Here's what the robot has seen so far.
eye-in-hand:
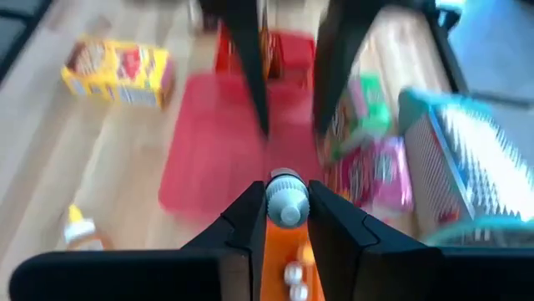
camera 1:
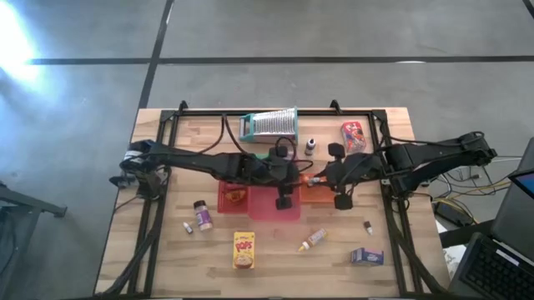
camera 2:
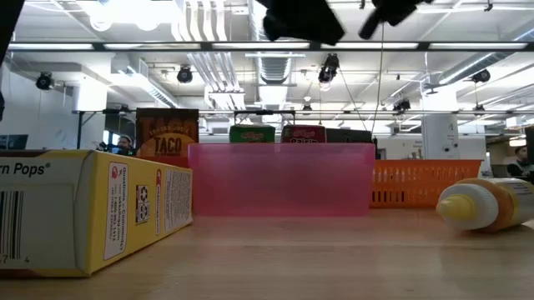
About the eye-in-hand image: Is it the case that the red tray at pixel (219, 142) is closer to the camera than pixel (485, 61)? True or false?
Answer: True.
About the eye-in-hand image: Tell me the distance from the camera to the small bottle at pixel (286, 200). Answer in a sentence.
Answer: The small bottle at pixel (286, 200) sits 8.8 cm from the camera.
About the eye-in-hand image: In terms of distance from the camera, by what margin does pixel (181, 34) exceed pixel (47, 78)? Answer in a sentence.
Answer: Taking pixel (47, 78) as the reference, pixel (181, 34) is farther away by 8.5 cm.
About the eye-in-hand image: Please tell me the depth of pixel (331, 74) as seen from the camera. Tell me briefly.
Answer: Along the camera's viewing axis, pixel (331, 74) is 12.9 cm out.
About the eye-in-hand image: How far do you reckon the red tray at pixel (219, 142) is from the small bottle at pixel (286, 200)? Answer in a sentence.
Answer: A string stretched from the red tray at pixel (219, 142) to the small bottle at pixel (286, 200) would measure 30.5 cm.
